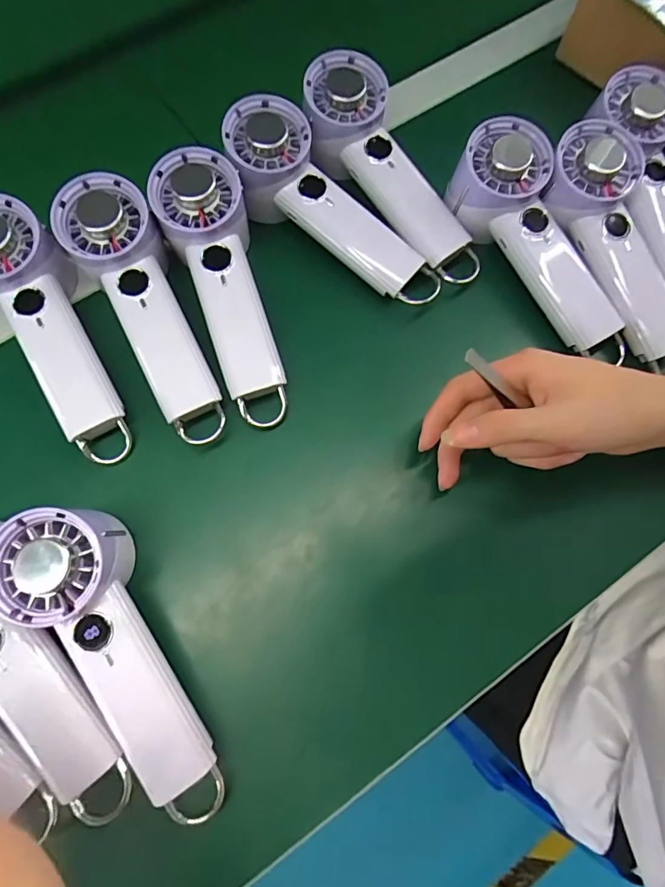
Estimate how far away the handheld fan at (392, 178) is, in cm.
37.9
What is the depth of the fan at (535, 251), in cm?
36.2
